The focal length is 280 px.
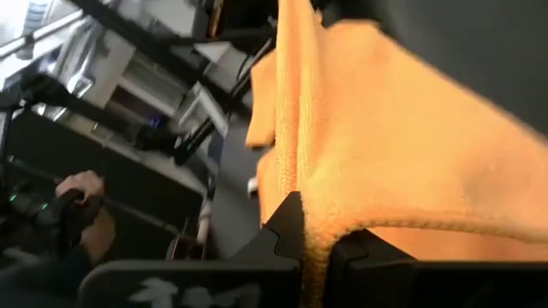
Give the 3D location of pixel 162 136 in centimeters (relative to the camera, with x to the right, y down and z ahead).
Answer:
(-32.0, -5.4, 78.6)

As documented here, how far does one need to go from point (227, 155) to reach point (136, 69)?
4.273 meters

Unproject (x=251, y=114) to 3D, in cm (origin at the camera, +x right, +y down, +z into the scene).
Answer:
(-4.6, -8.3, 55.5)

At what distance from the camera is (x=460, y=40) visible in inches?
9.16

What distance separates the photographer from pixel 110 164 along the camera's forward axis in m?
2.540

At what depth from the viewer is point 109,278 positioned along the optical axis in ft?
0.113

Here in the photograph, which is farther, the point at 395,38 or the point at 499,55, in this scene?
the point at 395,38

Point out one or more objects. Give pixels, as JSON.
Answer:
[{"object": "orange towel", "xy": [394, 146]}]

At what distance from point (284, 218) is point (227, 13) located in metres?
0.349

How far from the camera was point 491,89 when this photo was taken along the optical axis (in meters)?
0.188

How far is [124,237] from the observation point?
7.525ft

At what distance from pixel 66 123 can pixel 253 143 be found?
2.767 meters

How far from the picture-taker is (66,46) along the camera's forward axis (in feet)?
12.635

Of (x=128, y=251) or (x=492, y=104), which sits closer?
(x=492, y=104)

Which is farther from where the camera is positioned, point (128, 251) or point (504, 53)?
point (128, 251)

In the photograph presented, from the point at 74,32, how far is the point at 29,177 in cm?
279.7

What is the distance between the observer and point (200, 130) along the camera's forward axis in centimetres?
78.3

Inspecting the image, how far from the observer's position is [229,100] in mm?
697
